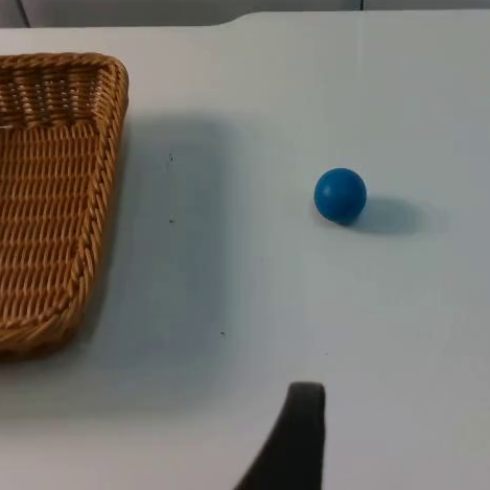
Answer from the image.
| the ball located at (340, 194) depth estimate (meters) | 0.48 |
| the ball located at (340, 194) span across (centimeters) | 4 |
